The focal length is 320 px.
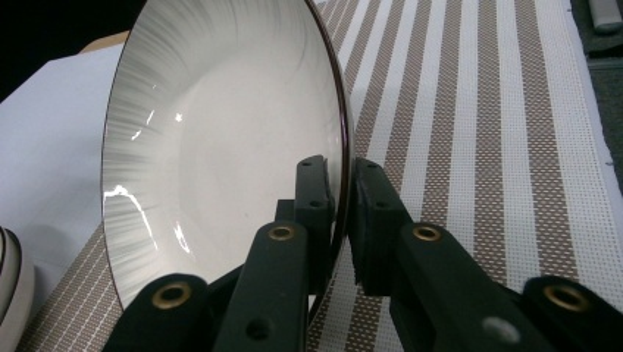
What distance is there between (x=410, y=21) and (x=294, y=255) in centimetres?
24.7

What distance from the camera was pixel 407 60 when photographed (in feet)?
0.730

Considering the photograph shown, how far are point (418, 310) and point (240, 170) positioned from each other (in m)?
0.115

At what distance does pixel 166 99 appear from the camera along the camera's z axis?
0.182 metres

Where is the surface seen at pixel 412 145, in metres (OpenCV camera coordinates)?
(0.056, -0.016, 0.176)

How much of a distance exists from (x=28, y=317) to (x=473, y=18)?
363 millimetres

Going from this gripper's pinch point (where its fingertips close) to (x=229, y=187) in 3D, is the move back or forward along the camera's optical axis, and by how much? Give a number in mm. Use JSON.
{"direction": "forward", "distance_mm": 51}

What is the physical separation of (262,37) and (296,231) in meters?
0.090

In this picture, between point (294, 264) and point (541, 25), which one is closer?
point (294, 264)

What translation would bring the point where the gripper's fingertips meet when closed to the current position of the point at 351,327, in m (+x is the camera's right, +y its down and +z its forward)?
(0.008, 0.056, 0.018)

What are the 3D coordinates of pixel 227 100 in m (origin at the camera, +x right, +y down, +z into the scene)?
(-0.043, -0.039, 0.163)

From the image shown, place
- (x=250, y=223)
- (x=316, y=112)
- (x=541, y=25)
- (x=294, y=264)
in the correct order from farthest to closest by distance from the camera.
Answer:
(x=541, y=25) → (x=250, y=223) → (x=316, y=112) → (x=294, y=264)

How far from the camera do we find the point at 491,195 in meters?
0.142

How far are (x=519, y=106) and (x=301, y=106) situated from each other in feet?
0.402

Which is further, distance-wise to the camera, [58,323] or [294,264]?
[58,323]

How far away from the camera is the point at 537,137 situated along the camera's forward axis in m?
0.152

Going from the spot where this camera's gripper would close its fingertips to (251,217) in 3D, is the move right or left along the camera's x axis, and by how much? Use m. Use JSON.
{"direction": "left", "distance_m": 0.037}

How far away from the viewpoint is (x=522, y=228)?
13.0 cm

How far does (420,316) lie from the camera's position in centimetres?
6.2

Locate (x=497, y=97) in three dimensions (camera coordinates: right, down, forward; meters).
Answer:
(0.103, -0.043, 0.175)

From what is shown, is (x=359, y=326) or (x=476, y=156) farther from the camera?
(x=476, y=156)

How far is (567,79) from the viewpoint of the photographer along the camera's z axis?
167 millimetres

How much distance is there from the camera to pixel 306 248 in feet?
0.219

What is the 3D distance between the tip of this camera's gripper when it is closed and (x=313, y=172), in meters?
0.019

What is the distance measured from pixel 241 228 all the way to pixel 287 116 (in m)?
0.061

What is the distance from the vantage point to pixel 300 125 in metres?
0.124

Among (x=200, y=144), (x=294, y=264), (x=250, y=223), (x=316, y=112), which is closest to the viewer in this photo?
(x=294, y=264)
